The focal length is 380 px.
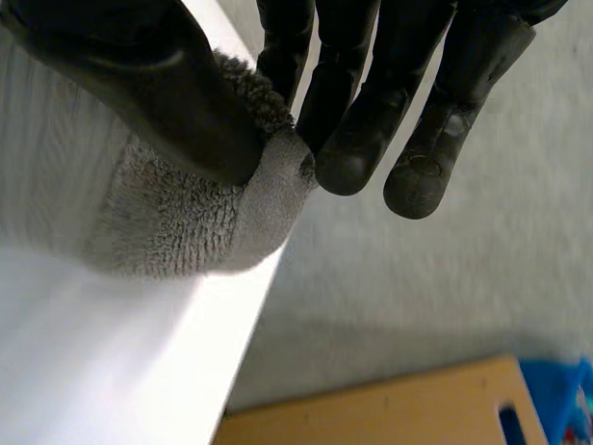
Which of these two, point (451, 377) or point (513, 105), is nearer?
point (513, 105)

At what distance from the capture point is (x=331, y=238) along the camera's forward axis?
28.81 inches

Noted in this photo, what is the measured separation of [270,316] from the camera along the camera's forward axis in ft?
2.868

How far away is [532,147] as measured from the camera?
0.575 meters

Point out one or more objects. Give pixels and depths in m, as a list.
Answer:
- brown box (373, 425): 0.808 m

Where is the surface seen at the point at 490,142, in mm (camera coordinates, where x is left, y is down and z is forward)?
(-299, -124, 583)

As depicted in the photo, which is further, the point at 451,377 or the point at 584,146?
the point at 451,377

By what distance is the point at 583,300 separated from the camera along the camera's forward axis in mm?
698

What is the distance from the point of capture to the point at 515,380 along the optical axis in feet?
2.411

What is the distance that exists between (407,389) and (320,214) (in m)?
0.445

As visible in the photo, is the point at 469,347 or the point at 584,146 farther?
the point at 469,347

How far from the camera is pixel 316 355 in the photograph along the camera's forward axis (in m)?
0.916

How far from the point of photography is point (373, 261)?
74.3cm

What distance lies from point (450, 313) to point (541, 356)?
21.5 cm

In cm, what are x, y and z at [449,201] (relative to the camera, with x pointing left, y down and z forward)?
(-26.0, -3.5, 64.8)

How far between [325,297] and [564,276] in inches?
17.50

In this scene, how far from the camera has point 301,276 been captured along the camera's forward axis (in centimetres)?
79.6

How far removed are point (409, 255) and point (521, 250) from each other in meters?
0.191
